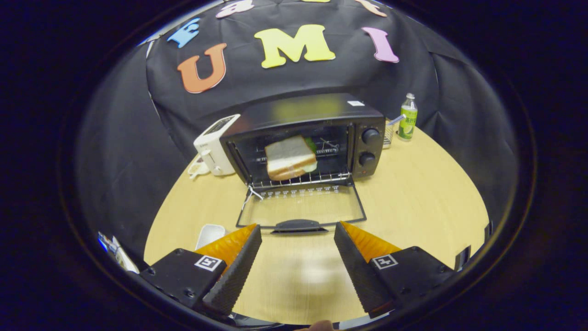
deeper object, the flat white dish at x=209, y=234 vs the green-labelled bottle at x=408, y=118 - the green-labelled bottle
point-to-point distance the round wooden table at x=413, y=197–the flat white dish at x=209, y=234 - 496 mm
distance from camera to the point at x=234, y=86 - 553 mm
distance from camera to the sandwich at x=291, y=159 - 309 mm
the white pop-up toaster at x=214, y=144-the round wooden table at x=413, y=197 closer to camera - the round wooden table
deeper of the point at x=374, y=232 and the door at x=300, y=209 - the door at x=300, y=209
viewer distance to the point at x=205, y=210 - 347 mm
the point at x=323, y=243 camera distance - 243 mm
